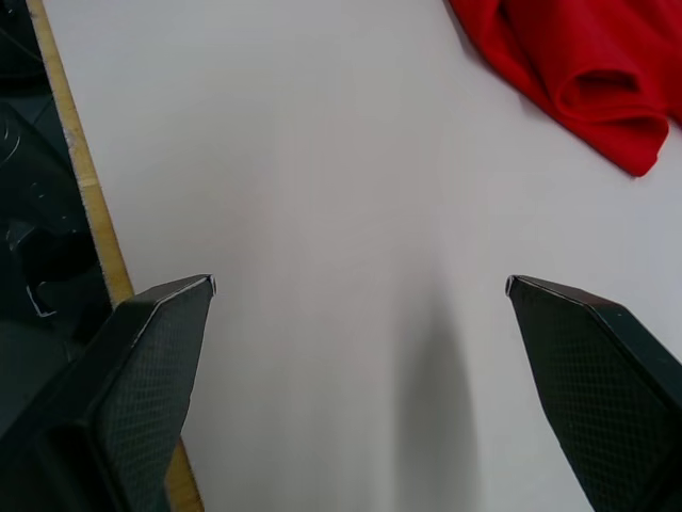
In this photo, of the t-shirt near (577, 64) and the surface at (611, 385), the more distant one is the t-shirt near (577, 64).
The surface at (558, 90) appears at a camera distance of 17.1cm.
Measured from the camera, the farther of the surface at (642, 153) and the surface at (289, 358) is the surface at (642, 153).
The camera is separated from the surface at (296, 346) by 11.1cm.
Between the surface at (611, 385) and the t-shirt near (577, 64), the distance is 15.1cm.
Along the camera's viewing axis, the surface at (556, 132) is 17.7cm out.
